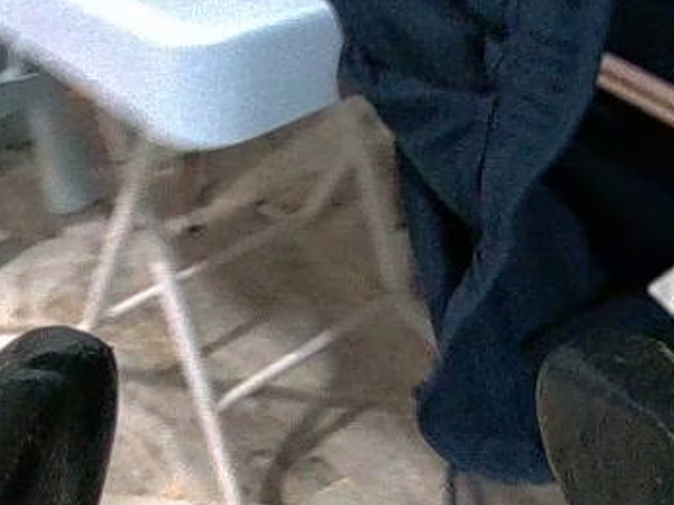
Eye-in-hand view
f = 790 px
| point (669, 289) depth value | 10.5 inches. |
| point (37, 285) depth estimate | 49.4 inches. |
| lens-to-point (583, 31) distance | 9.0 inches. |
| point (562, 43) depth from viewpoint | 9.2 inches. |
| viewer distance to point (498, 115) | 10.1 inches. |
